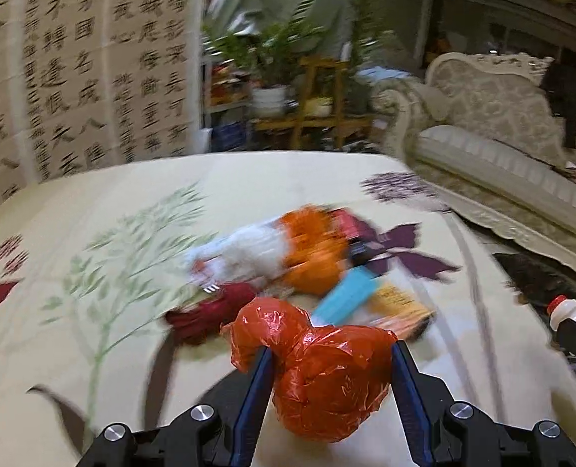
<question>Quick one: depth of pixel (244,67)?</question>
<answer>115.8 cm</answer>
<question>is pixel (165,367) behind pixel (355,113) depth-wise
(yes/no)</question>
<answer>no</answer>
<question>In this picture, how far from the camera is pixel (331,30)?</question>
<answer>147.2 cm</answer>
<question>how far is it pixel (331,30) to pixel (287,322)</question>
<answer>182.6 cm</answer>
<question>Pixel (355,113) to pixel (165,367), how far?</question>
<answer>140.7 cm</answer>
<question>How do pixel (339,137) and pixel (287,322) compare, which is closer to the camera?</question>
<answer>pixel (287,322)</answer>
